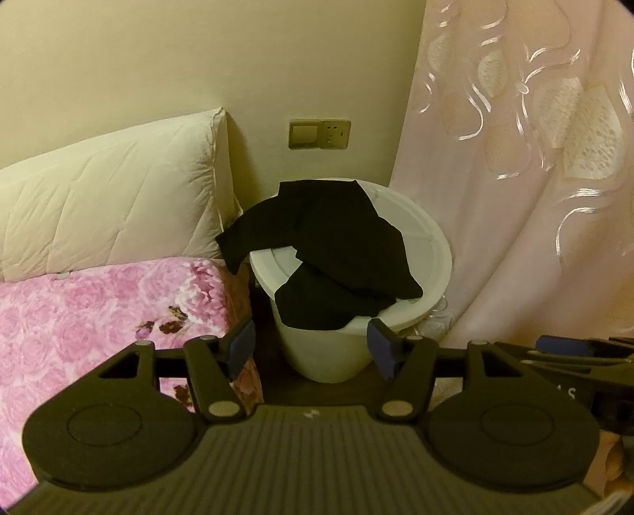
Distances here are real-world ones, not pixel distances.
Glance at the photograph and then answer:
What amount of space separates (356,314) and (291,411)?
53.4 centimetres

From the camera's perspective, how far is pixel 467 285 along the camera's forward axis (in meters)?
0.73

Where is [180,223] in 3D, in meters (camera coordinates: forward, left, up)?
(0.667, 0.344, 0.088)

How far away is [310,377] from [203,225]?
64.4cm

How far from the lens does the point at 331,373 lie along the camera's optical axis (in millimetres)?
932

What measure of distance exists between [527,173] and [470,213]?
21.1cm

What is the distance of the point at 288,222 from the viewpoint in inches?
29.85

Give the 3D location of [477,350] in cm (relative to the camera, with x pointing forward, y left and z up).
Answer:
(8.5, -5.1, -3.0)

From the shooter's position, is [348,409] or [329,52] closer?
[348,409]

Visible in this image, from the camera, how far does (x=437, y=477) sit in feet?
0.13

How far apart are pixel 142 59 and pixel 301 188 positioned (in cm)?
62.7

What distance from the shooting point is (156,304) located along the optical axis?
587mm

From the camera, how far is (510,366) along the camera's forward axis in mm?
73

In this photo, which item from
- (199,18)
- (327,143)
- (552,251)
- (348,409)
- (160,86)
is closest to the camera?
(348,409)

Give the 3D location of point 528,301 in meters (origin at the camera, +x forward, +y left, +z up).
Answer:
(0.458, -0.391, -0.079)

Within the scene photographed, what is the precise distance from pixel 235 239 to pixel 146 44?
619 millimetres

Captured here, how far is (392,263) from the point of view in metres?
0.68

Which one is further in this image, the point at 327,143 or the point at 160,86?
the point at 327,143

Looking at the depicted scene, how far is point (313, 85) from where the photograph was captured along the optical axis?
2.487ft

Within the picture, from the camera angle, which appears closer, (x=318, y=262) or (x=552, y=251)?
(x=552, y=251)

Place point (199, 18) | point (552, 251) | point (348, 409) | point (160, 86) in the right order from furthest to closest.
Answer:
point (160, 86)
point (199, 18)
point (552, 251)
point (348, 409)

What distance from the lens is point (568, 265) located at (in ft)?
1.20

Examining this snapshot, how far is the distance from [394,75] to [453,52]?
0.828 ft
